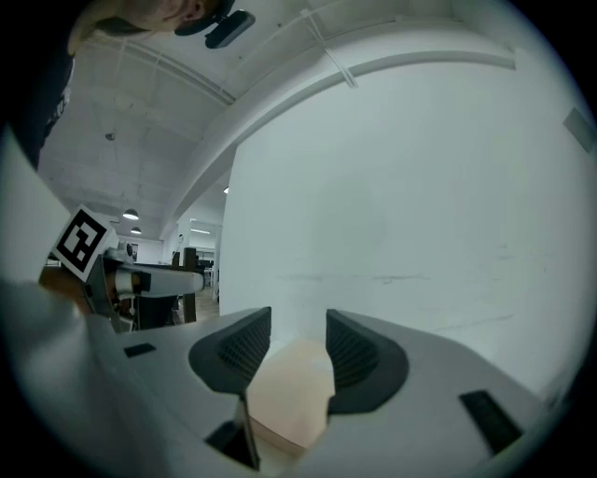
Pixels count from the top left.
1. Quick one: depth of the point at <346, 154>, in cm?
About 50.0 centimeters.
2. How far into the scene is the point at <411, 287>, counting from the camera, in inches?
About 12.8 inches.
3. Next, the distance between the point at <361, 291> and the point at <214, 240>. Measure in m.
About 4.957 meters.
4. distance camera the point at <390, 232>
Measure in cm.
About 38.3 centimeters.
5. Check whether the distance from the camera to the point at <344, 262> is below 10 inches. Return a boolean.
False
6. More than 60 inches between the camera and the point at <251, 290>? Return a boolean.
False
